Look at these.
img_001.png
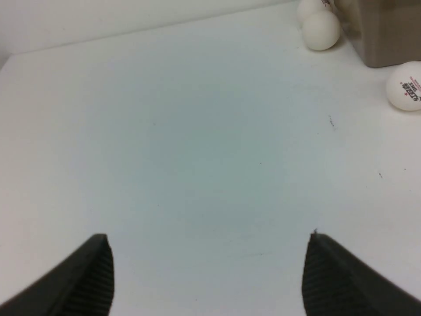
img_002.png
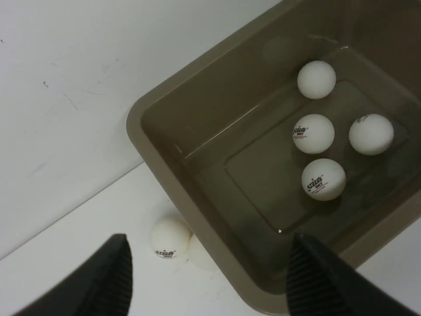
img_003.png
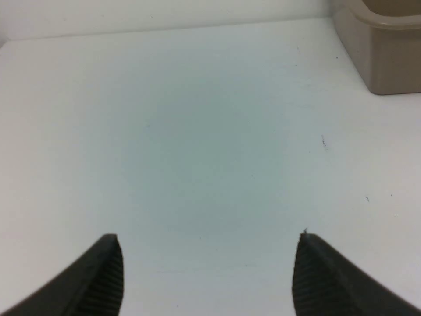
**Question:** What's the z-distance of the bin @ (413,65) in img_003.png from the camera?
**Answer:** It's 0.369 m away.

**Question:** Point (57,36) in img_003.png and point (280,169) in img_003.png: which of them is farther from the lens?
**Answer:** Farther: point (57,36) in img_003.png

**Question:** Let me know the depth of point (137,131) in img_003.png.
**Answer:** Close to 0.376 m.

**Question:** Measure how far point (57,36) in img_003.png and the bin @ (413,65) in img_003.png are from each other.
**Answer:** I'd say 0.448 m.

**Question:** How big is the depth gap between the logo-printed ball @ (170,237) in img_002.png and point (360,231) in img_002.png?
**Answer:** Around 0.061 m, I think.

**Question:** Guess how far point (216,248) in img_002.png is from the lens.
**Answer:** The camera is 0.294 m from point (216,248) in img_002.png.

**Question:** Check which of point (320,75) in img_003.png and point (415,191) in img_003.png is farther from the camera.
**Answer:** That would be point (320,75) in img_003.png.

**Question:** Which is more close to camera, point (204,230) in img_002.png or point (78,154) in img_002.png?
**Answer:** Point (204,230) in img_002.png, I think.

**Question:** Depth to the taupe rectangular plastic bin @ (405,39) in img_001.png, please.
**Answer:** I'd say 0.367 m.

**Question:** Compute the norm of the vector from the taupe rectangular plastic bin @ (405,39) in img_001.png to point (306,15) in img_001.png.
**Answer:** ~0.115 m

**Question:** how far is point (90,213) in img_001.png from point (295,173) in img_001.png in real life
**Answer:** Roughly 0.164 m.

